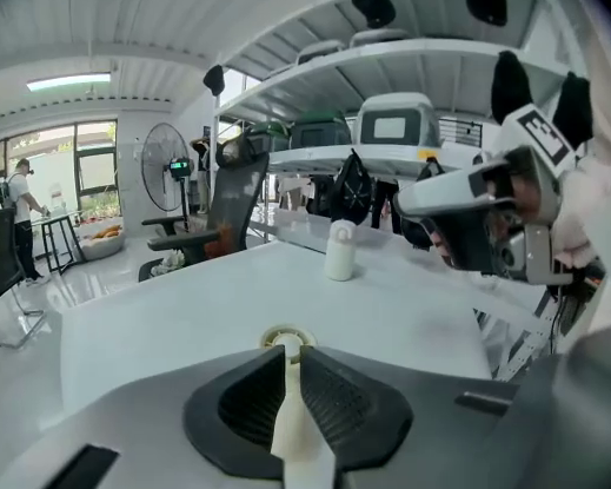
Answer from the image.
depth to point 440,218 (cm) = 14.1
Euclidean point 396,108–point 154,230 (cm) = 413.9
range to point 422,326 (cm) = 27.4
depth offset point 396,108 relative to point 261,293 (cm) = 22.1
